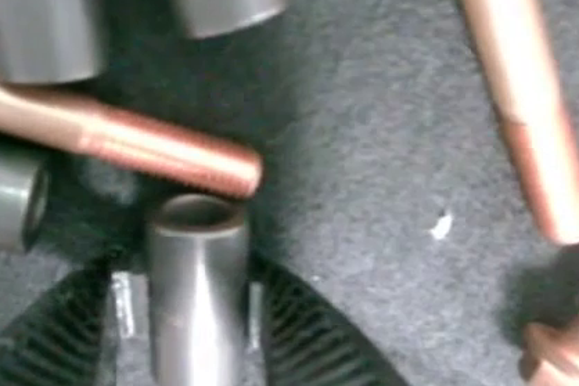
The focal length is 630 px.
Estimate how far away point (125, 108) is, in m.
0.130
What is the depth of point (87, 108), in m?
0.122
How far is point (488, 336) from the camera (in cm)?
14.6
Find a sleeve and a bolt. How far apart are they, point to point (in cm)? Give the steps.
Sleeve: at (198, 316), depth ≈ 11.8 cm
Bolt: at (13, 103), depth ≈ 11.9 cm
Gap in the image plane ≈ 5.3 cm
Depth gap = 11.9 - 11.8 = 0.1 cm
Distance = √(gap in the image plane² + depth gap²) = √(5.3² + 0.1²) = 5.3 cm
